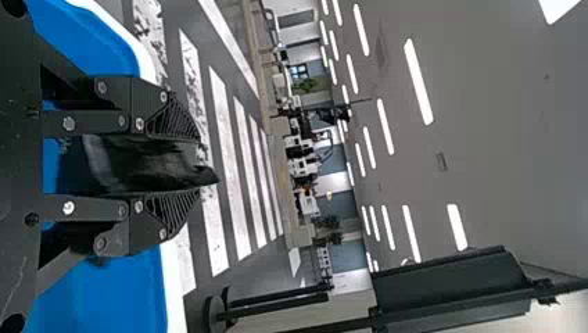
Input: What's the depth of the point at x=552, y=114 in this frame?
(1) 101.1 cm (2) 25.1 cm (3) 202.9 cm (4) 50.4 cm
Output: 3
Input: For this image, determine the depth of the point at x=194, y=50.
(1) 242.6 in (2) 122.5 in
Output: 2
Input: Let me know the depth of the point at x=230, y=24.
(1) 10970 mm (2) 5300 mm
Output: 2
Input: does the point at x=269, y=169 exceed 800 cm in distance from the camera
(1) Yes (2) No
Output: 2
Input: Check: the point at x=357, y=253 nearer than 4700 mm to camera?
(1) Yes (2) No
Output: 2
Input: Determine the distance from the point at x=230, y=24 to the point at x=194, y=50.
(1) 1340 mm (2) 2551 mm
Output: 2
